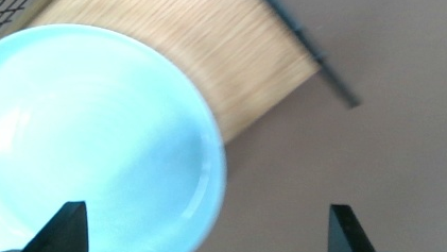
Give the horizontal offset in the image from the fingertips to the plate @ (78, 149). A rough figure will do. Left: 95 mm
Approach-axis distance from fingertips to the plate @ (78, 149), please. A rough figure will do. 108 mm
